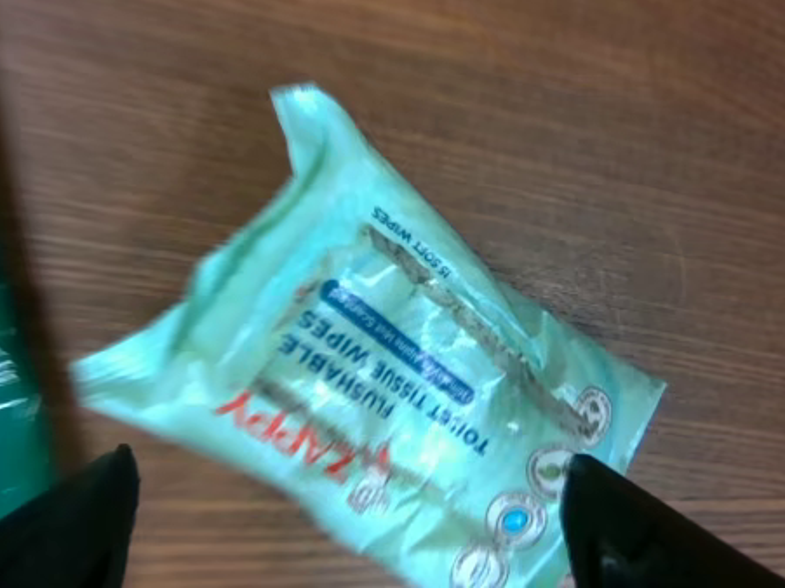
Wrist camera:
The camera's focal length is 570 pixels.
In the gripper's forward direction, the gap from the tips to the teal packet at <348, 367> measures 2.6 cm.
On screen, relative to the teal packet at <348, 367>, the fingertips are lower.
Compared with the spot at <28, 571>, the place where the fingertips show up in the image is higher.
